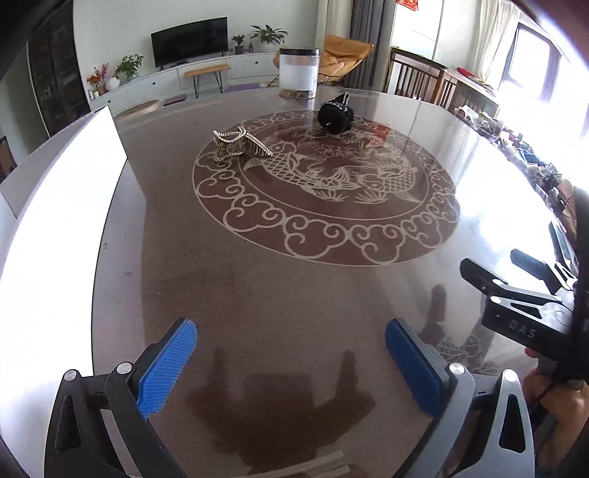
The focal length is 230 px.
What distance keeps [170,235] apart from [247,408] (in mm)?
161

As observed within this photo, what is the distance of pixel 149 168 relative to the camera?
254 mm

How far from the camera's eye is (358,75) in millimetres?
1918

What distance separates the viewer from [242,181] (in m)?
0.234

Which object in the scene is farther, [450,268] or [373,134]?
[373,134]

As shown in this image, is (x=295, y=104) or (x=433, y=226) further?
(x=295, y=104)

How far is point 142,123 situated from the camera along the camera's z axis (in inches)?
14.15

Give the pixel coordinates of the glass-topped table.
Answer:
[295, 279]

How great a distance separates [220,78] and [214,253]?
275.4 cm

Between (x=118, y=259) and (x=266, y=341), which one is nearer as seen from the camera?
(x=266, y=341)

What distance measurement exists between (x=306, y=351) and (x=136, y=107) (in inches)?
115.89

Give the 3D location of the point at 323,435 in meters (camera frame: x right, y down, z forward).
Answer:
(0.022, 0.116, 0.109)

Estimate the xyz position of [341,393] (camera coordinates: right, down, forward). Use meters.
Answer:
(0.035, 0.092, 0.125)

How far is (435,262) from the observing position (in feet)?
0.608

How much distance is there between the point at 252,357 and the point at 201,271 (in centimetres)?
7.8

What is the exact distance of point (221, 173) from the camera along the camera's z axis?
0.797 ft

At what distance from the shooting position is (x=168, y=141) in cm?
29.6

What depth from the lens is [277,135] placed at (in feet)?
0.982
